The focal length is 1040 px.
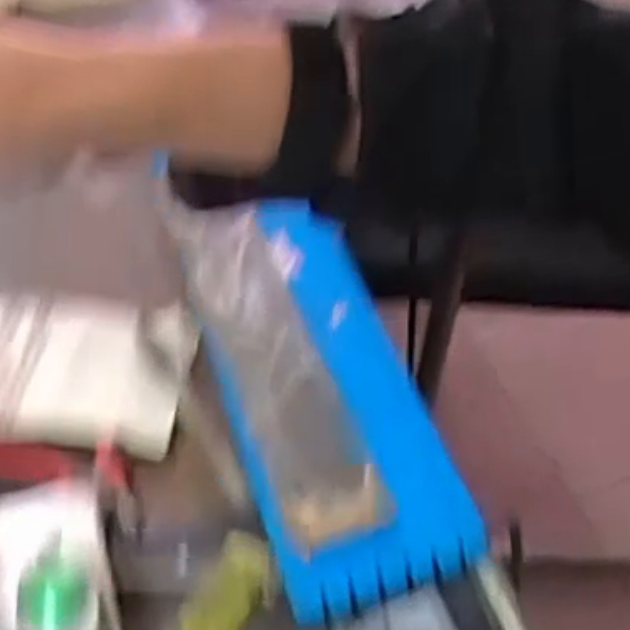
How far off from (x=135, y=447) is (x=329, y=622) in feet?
0.423

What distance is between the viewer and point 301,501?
0.428 metres

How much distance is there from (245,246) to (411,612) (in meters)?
0.215

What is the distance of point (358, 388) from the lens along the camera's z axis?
471mm

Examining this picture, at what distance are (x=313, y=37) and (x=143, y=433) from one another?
0.200 m

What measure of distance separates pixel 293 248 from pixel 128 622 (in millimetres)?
213

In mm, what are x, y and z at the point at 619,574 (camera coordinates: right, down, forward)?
(329, 282, 1100)

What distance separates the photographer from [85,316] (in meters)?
0.515

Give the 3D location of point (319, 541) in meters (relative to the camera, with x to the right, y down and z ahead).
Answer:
(0.003, 0.089, 0.415)

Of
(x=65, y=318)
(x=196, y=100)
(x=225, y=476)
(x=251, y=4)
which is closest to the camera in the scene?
(x=196, y=100)

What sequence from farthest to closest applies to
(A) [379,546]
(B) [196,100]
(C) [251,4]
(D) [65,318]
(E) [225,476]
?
(C) [251,4]
(D) [65,318]
(E) [225,476]
(A) [379,546]
(B) [196,100]

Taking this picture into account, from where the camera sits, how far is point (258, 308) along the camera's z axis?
0.507 m

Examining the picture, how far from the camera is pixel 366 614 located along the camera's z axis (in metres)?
0.409

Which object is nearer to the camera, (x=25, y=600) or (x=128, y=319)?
(x=25, y=600)

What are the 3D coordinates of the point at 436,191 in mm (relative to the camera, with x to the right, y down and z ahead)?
(49, -50, 415)

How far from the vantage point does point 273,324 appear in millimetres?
500

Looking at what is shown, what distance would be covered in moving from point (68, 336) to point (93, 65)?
0.607 feet

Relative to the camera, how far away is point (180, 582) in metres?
0.431

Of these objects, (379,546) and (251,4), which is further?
(251,4)

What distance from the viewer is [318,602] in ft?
1.336

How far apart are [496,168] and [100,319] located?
0.704ft

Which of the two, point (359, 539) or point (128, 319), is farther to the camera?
point (128, 319)

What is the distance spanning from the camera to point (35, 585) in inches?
15.02
